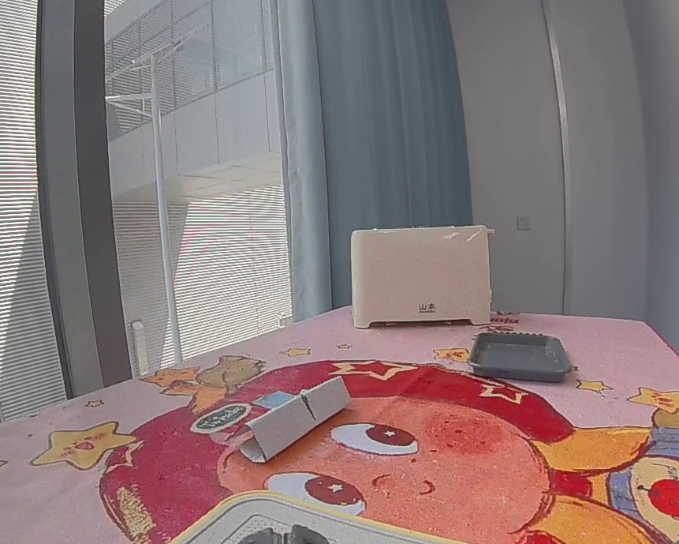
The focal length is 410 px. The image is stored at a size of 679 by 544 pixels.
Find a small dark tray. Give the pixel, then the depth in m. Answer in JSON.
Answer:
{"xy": [524, 358], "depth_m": 0.454}

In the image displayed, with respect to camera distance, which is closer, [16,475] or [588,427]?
[16,475]

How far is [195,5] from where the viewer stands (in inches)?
39.05

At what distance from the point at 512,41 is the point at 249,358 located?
2.841 metres

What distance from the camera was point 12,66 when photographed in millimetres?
607

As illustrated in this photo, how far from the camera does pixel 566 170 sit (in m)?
2.440

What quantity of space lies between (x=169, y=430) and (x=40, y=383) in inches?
23.24

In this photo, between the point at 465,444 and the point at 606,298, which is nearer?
the point at 465,444

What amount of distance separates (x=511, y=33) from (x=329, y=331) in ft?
8.905

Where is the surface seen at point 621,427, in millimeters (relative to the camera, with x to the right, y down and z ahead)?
(223, 112, 280)

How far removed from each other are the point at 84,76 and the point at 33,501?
0.704 meters

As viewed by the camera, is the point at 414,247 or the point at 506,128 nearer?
the point at 414,247

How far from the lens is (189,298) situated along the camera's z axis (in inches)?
38.65

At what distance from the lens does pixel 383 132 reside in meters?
1.455

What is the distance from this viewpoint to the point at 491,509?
0.195m

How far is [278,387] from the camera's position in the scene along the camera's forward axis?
0.398 meters

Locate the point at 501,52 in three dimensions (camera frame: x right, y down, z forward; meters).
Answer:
(1.075, -1.431, 2.528)

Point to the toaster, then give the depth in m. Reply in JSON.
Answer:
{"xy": [418, 276], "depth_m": 0.657}

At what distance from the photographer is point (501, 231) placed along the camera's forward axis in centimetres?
266.8
